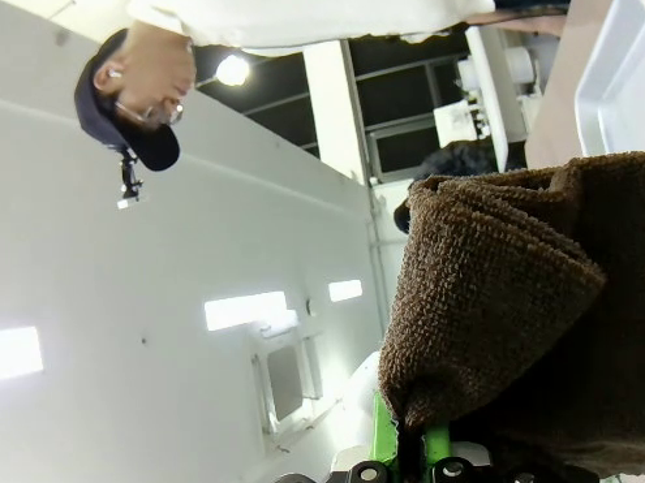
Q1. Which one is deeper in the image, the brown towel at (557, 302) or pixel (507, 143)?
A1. pixel (507, 143)

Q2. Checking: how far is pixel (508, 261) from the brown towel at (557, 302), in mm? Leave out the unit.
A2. 16

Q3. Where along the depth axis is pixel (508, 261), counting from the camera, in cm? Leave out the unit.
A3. 9.8

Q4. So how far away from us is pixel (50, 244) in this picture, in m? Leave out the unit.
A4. 1.752

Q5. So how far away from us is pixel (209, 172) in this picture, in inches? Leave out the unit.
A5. 119.2

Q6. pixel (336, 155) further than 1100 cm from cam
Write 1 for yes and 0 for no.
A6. 0

